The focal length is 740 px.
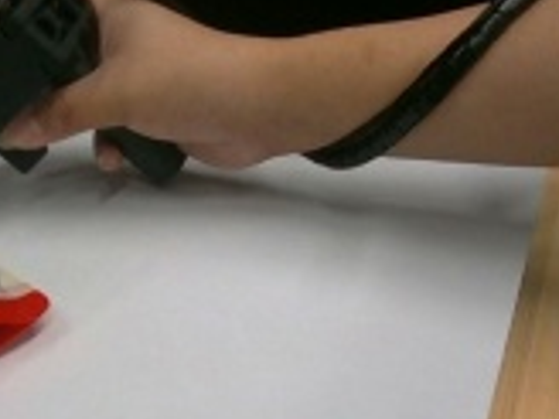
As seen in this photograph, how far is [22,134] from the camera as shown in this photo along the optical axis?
0.340m

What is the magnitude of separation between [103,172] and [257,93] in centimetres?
11.9

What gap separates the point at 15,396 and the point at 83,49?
153mm

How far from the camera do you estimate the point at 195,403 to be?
0.256m

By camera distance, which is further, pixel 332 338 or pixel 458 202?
pixel 458 202

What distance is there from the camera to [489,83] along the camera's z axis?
29.8cm

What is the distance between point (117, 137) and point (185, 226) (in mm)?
57

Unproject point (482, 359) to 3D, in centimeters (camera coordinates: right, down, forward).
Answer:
(7.7, 5.8, 28.3)

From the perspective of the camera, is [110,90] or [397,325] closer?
[397,325]

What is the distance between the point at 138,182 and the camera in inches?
15.51

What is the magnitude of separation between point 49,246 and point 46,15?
102mm

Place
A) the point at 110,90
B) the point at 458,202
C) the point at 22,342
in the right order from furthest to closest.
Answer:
1. the point at 458,202
2. the point at 110,90
3. the point at 22,342

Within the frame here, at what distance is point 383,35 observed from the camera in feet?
1.034

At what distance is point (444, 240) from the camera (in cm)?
35.5

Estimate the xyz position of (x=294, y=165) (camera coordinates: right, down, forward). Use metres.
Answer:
(0.008, -0.024, 0.416)

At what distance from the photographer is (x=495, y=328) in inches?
11.81

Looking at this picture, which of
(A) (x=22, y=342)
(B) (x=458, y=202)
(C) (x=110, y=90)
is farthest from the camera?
(B) (x=458, y=202)

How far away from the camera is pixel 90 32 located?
0.324m

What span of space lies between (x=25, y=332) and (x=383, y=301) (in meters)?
0.146

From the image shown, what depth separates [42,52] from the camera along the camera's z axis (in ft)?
1.017

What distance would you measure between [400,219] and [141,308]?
0.459 ft

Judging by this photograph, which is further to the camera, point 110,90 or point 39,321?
point 110,90

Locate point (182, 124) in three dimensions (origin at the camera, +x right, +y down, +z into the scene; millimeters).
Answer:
(-44, -38, 338)
